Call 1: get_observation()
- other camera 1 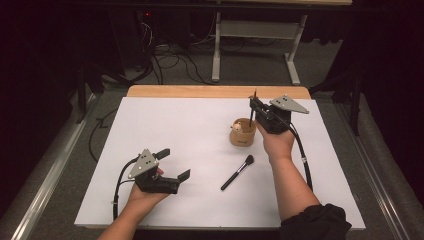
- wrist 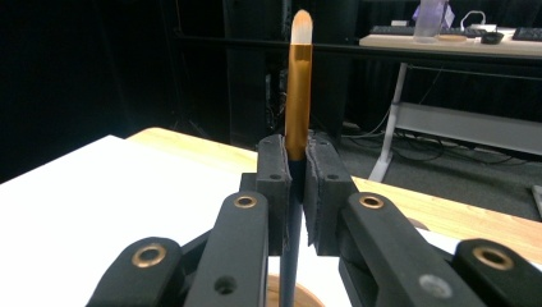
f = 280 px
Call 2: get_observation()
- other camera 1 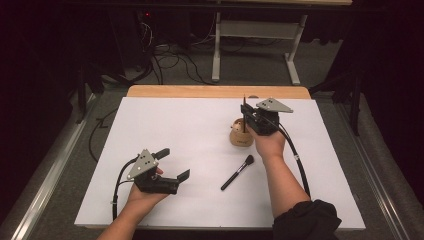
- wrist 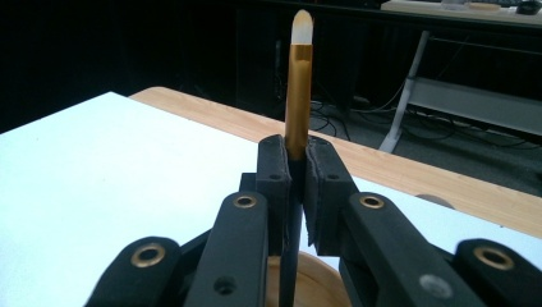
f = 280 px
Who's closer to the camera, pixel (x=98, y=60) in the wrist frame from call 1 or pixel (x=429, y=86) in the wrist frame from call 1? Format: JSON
{"value": "pixel (x=98, y=60) in the wrist frame from call 1"}
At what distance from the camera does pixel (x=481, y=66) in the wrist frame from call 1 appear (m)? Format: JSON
{"value_m": 0.78}
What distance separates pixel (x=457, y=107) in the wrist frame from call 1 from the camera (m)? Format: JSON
{"value_m": 1.41}
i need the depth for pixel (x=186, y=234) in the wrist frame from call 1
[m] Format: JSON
{"value_m": 0.32}
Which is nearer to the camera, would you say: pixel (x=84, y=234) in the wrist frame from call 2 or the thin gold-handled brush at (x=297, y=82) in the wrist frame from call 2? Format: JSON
{"value": "thin gold-handled brush at (x=297, y=82) in the wrist frame from call 2"}
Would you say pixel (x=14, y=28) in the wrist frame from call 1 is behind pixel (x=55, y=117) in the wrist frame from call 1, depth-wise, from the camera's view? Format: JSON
{"value": false}
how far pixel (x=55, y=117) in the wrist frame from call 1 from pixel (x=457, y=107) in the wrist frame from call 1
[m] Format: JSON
{"value_m": 1.82}
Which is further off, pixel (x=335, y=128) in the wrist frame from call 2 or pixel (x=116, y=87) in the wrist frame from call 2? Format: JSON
{"value": "pixel (x=335, y=128) in the wrist frame from call 2"}
